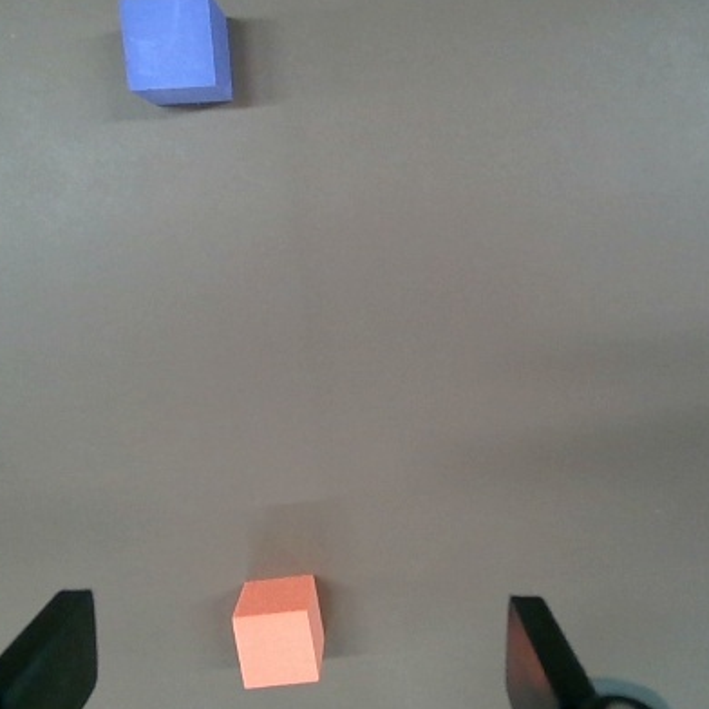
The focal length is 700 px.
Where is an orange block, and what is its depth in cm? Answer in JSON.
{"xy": [275, 630], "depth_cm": 54.5}
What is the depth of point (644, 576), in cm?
59.5
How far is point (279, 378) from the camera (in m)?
0.565
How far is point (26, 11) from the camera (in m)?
0.514
